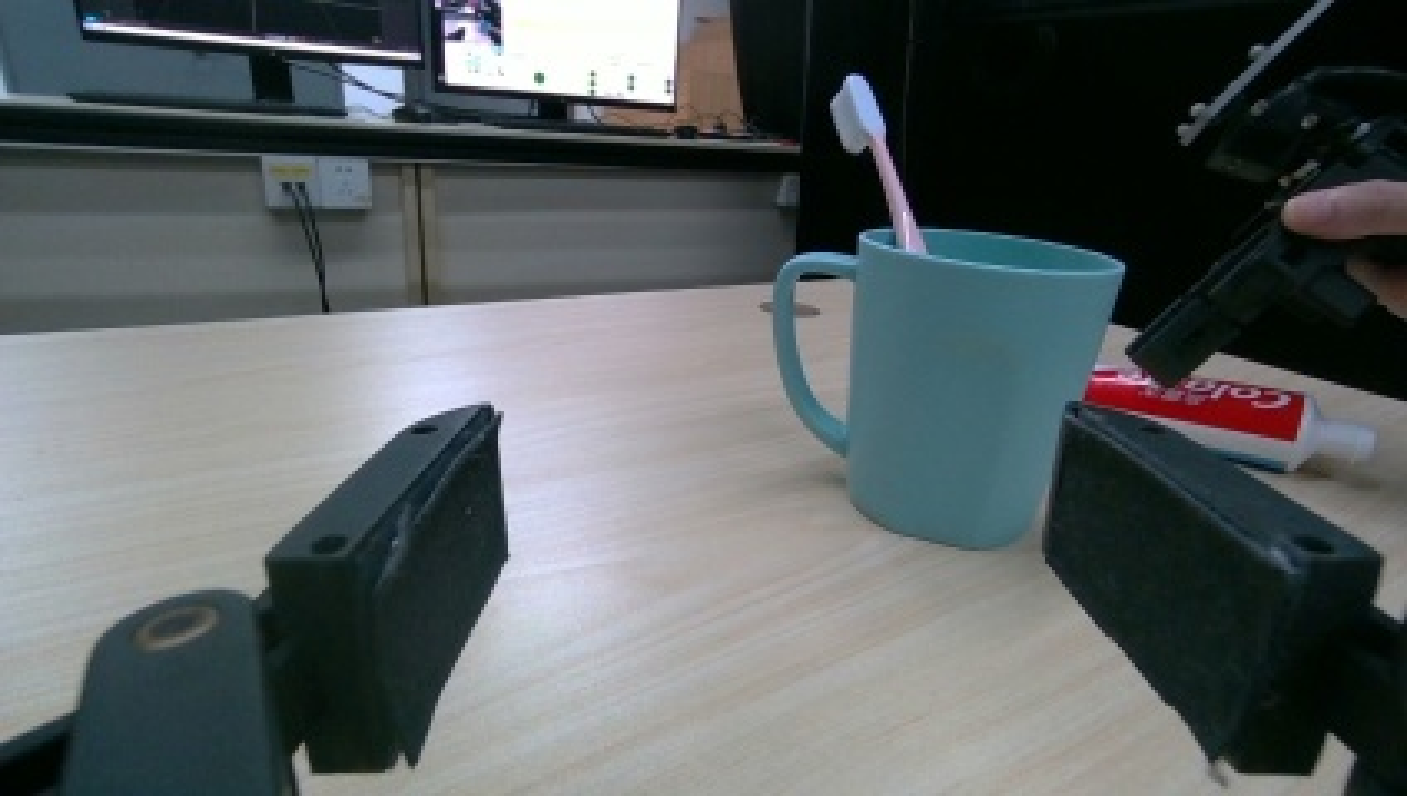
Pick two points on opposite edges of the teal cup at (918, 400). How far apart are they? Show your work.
True size ≈ 12.1 cm
Opposite edges: (887, 526), (960, 233)
Apparent size = sqrt((960 - 887)^2 + (526 - 233)^2) = 302 px
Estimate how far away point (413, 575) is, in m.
0.07
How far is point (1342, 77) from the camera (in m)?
0.30
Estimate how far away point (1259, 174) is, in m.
0.34
